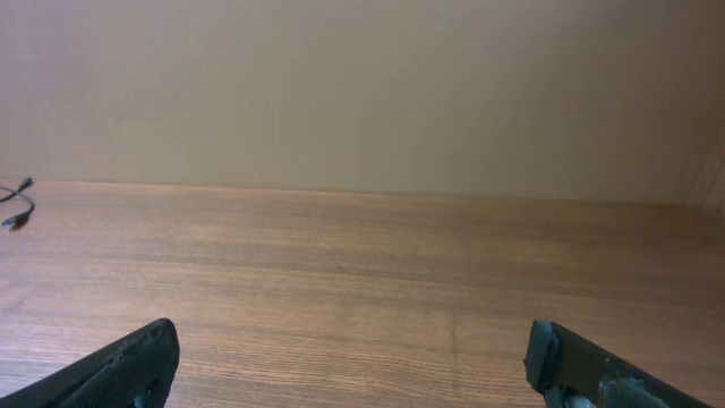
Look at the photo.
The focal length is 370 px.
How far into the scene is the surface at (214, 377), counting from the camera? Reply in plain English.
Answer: From the lens, the surface at (214, 377) is about 11.7 inches away.
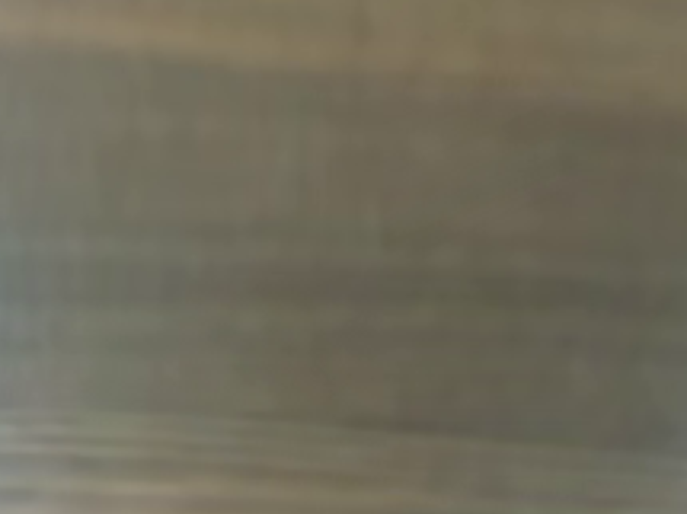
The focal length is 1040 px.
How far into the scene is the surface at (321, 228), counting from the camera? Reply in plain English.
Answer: From the lens, the surface at (321, 228) is about 12.3 inches away.
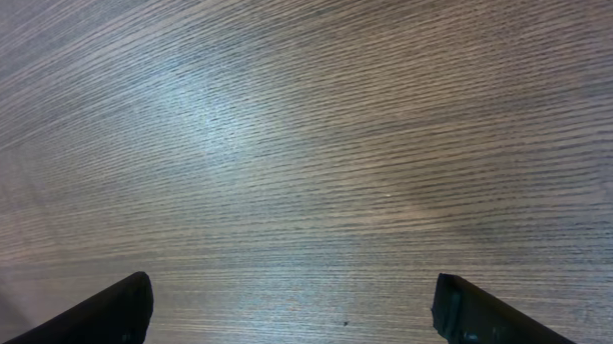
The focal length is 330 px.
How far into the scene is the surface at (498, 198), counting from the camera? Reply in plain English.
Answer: From the lens, the surface at (498, 198) is about 5.9 inches away.
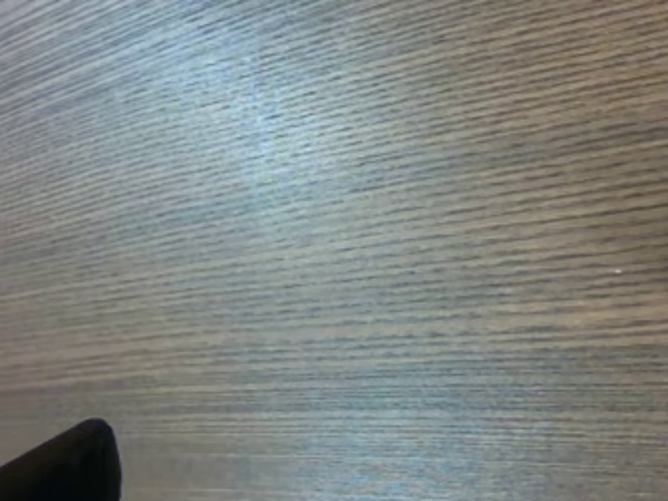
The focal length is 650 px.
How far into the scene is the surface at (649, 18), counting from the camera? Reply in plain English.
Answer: From the lens, the surface at (649, 18) is about 5.4 inches away.
